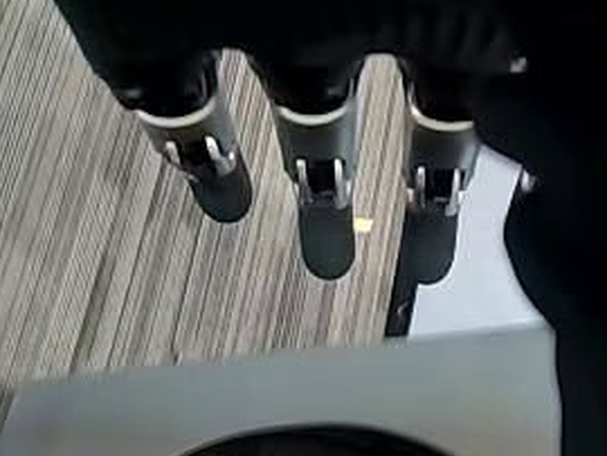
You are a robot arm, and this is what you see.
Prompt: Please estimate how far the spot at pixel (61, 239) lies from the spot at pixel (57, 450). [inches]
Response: Approximately 9.2 inches.

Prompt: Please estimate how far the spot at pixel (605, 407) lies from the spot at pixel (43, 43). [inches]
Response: Approximately 29.3 inches.

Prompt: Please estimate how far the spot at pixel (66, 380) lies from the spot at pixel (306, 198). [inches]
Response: Approximately 17.6 inches.

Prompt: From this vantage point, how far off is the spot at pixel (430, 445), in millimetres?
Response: About 310 millimetres from the camera.

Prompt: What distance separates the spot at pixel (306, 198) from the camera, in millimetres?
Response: It's roughly 184 millimetres from the lens.

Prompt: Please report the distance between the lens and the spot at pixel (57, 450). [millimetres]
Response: Close to 524 millimetres.

